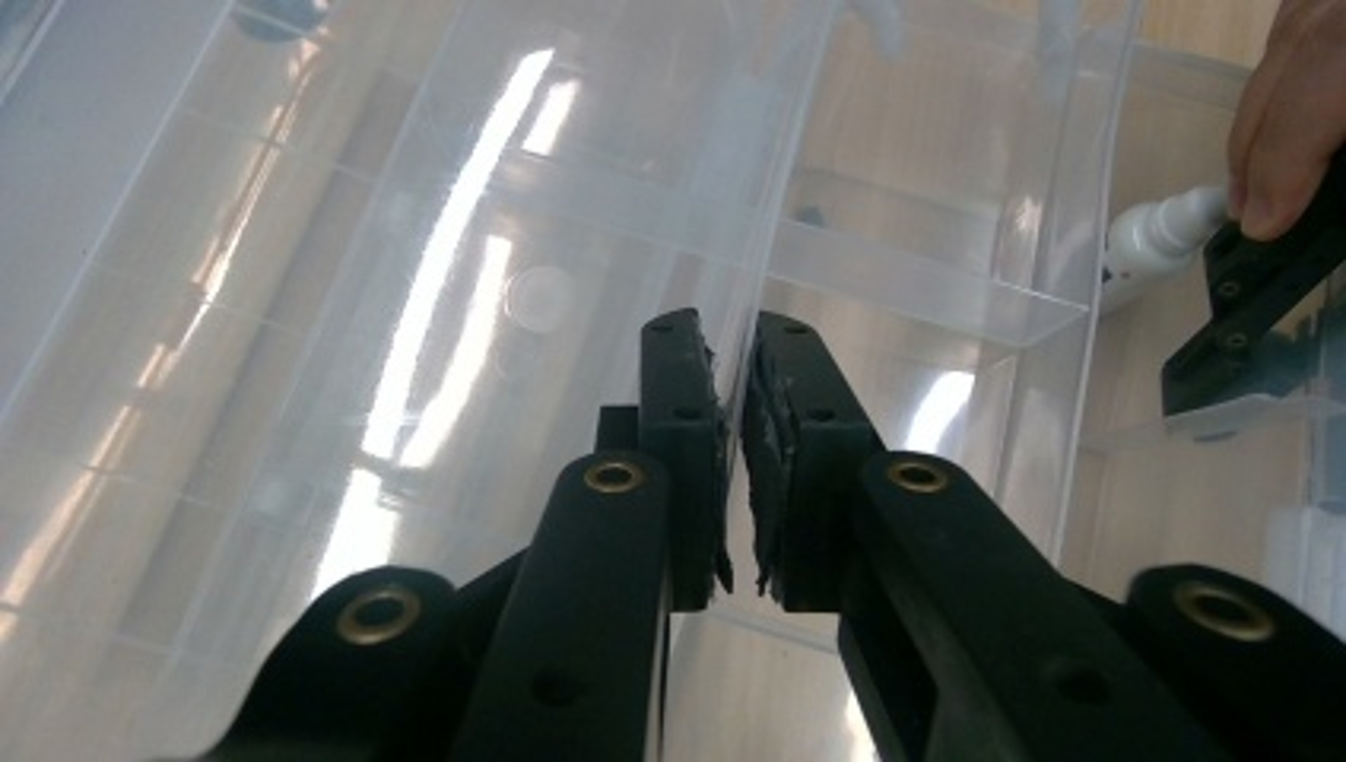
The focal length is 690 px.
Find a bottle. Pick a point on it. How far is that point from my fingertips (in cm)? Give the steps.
Where the fingertips would meet: at (734, 393), depth ≈ 11.2 cm
Bottle: at (1160, 230), depth ≈ 24.4 cm
Forward = object depth - fingertip depth = 24.4 - 11.2 = 13.2 cm
Right of the fingertips ≈ 16.4 cm
Down from the fingertips ≈ -5.6 cm
Straight-line distance = sqrt(forward^2 + right^2 + down^2) = sqrt(13.2^2 + 16.4^2 + (-5.6)^2) = 21.8 cm
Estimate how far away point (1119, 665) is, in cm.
5.0
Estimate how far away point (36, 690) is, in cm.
26.4
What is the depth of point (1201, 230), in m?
0.235
